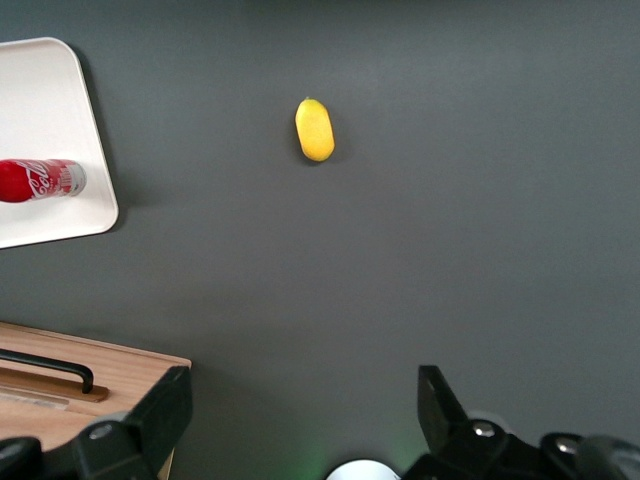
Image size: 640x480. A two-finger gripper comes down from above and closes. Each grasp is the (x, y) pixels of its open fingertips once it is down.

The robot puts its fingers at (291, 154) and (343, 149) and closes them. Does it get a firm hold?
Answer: Yes

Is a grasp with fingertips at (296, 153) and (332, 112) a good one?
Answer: Yes

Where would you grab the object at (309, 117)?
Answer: [[291, 136], [336, 125]]

